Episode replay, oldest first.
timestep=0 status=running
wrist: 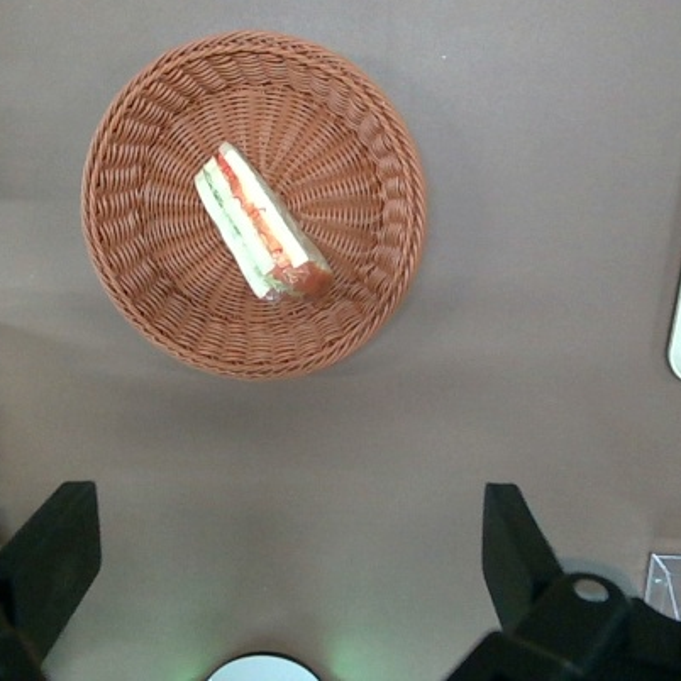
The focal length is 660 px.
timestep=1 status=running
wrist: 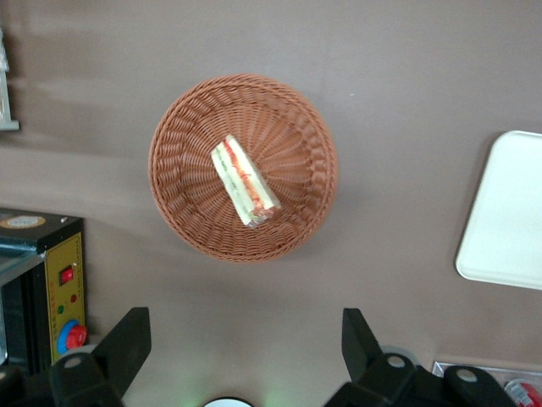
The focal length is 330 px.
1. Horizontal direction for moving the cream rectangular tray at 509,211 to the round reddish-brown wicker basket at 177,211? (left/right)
left
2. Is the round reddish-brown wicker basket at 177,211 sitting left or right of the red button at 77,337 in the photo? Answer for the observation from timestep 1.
right
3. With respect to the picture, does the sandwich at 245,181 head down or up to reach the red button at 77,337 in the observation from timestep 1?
down
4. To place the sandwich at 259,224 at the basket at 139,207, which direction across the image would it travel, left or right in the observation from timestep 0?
left
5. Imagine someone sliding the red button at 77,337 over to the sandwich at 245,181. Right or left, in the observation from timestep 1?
right
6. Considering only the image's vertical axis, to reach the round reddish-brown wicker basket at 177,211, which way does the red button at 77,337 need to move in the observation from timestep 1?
up
